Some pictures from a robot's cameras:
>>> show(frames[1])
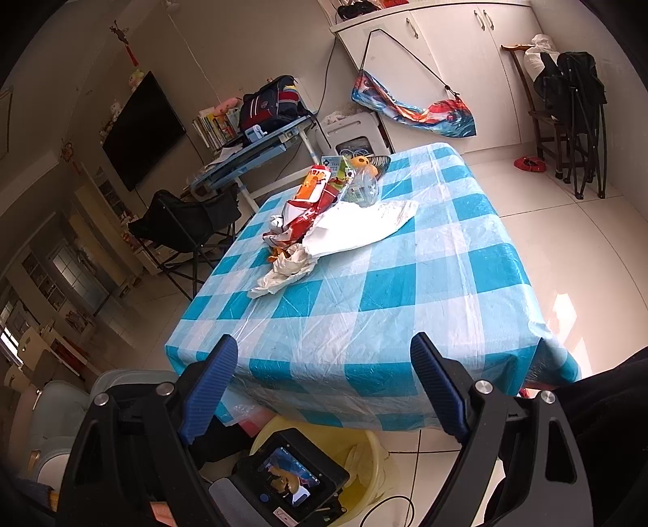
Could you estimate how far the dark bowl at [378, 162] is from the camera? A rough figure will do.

~46cm

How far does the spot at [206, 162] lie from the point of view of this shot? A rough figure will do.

~174cm

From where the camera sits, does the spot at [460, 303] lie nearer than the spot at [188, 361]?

yep

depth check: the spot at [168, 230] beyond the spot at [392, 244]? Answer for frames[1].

yep

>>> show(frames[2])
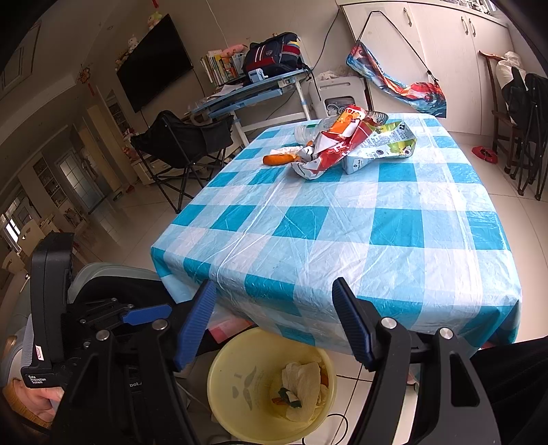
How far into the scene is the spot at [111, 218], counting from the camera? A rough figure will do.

~235cm

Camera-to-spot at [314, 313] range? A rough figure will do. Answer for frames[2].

~18cm

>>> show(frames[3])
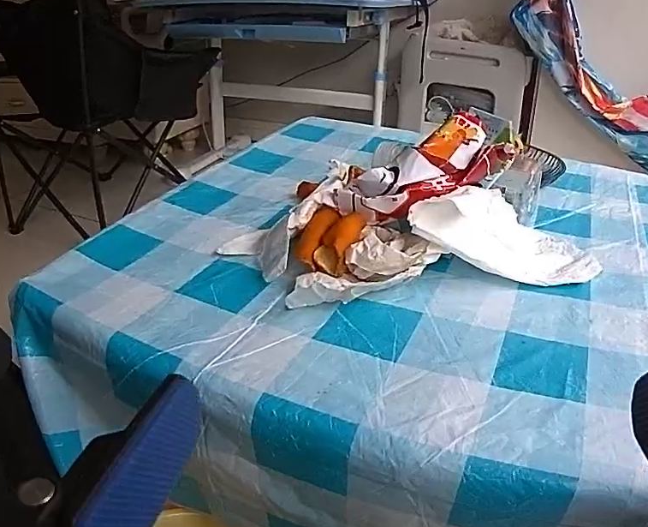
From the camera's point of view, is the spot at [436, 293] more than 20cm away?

yep

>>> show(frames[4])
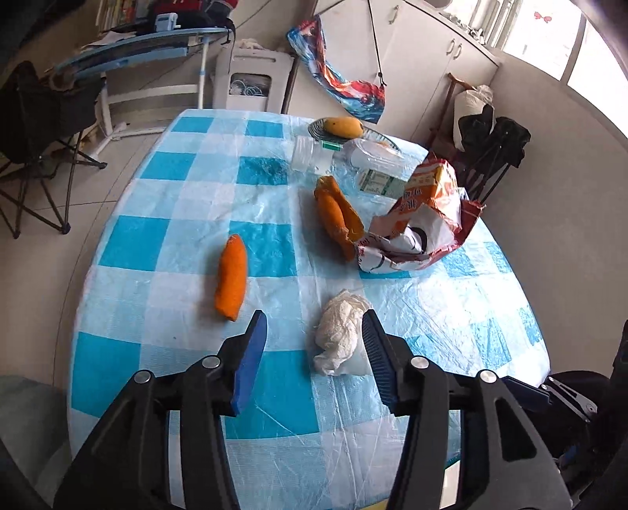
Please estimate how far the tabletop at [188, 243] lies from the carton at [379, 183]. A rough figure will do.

~20cm

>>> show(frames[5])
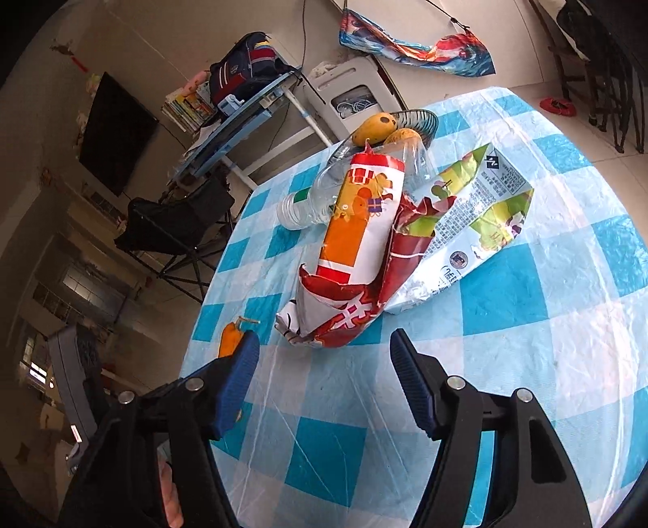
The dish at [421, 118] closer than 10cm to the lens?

nope

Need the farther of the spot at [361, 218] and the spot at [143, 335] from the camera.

the spot at [143, 335]

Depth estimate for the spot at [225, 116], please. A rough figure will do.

~85cm

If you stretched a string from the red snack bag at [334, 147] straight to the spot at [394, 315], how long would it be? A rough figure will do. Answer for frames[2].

~21cm

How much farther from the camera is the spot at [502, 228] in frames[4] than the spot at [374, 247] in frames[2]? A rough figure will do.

91cm

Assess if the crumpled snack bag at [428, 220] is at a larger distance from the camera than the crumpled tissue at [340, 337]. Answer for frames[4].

yep

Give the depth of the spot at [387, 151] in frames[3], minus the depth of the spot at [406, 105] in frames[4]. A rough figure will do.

-63cm

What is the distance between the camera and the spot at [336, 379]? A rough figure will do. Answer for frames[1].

~20cm

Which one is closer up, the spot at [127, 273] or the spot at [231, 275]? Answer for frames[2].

the spot at [231, 275]

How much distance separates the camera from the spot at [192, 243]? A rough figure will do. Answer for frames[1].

~107cm

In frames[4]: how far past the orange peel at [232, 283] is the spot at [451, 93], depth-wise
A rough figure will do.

~87cm

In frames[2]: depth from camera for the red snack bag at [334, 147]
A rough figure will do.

~25cm

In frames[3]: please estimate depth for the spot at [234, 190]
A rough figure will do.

~51cm

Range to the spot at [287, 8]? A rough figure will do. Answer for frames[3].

~128cm

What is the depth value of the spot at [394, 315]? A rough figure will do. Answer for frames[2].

~14cm

